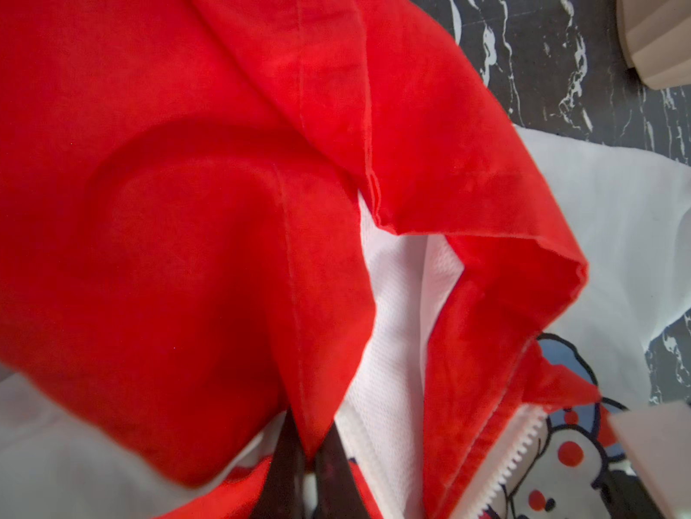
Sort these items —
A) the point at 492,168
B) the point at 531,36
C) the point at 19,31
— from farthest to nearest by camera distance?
1. the point at 531,36
2. the point at 492,168
3. the point at 19,31

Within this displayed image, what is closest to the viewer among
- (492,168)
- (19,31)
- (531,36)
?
(19,31)

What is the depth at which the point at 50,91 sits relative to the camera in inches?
2.67

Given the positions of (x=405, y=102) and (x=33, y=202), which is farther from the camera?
(x=405, y=102)

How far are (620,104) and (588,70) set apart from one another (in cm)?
5.2

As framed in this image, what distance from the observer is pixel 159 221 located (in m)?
0.082

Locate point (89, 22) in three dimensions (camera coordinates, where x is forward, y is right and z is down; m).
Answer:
(0.071, -0.070, -0.061)

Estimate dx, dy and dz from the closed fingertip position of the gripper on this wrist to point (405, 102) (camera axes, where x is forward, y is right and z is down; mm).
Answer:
(5, 31, -99)

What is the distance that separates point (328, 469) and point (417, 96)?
0.106m

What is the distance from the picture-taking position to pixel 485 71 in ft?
0.578

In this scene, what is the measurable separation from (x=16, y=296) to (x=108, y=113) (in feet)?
0.175

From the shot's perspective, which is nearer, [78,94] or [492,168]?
[78,94]

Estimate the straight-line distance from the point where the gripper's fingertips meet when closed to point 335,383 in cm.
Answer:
1.5

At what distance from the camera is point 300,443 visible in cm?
7.5

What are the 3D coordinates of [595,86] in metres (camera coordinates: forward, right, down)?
(0.242, 0.188, -0.123)

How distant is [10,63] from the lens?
0.207ft

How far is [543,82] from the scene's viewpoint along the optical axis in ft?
0.678

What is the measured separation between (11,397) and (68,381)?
15 millimetres

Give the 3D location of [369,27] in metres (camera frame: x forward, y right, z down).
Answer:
(0.093, 0.007, -0.069)

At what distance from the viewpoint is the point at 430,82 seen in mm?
101

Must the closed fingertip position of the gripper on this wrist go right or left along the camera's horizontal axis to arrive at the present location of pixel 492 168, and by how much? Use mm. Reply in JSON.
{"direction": "right", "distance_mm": 60}

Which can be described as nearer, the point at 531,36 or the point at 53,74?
the point at 53,74

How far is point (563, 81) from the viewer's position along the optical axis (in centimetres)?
21.9

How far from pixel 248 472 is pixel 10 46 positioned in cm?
13.1

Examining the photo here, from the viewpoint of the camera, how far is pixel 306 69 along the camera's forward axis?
87 mm

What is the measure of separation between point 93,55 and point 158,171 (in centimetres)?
3.3

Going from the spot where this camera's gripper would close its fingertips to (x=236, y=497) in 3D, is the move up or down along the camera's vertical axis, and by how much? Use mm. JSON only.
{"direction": "down", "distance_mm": 23}
